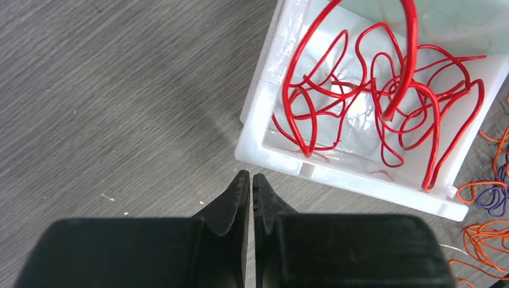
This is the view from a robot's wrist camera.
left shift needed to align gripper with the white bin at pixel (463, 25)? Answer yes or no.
no
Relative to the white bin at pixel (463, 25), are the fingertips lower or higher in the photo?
In the photo, the fingertips appear lower than the white bin at pixel (463, 25).
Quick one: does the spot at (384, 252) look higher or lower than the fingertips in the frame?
The spot at (384, 252) is lower in the frame.
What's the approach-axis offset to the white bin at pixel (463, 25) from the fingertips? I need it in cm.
About 8.3 cm along the axis.
